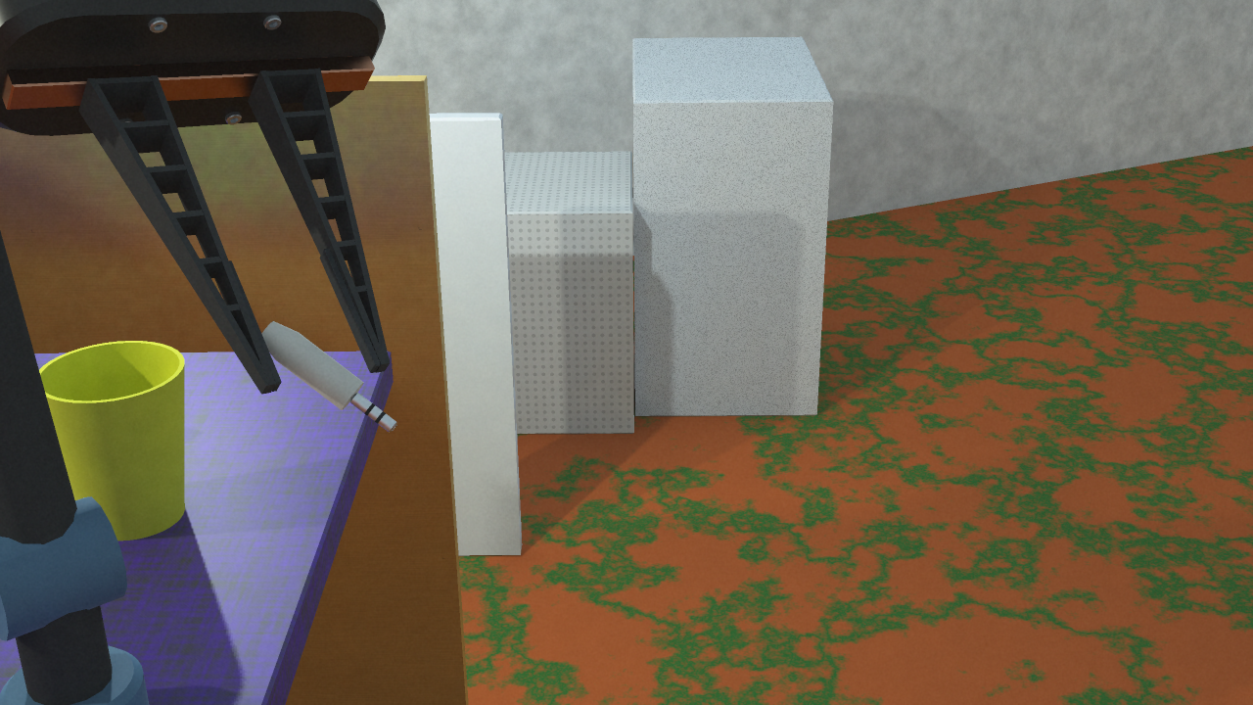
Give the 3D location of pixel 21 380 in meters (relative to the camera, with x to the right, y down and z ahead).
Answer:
(-0.279, 0.013, 0.675)

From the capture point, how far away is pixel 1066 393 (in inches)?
124.37

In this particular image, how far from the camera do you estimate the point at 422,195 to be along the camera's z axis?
1349 millimetres

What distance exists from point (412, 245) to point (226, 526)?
1.599ft

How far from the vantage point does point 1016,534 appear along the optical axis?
2645 mm

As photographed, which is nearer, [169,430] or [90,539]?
[90,539]

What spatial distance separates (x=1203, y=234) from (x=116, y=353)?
12.000 ft

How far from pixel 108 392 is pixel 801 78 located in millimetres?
2174

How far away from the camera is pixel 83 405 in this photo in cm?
86.5

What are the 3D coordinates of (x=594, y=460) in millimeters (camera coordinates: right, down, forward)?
(-63, 215, 2905)

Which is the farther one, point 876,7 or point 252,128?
point 876,7

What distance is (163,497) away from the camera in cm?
91.9

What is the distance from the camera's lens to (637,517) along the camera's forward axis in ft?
8.883

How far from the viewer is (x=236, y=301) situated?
15.35 inches

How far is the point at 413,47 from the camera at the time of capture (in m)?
3.449

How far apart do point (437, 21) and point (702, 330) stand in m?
1.056

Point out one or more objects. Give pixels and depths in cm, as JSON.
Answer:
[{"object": "cup", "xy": [122, 432], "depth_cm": 87.9}]

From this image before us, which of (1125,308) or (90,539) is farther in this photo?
(1125,308)
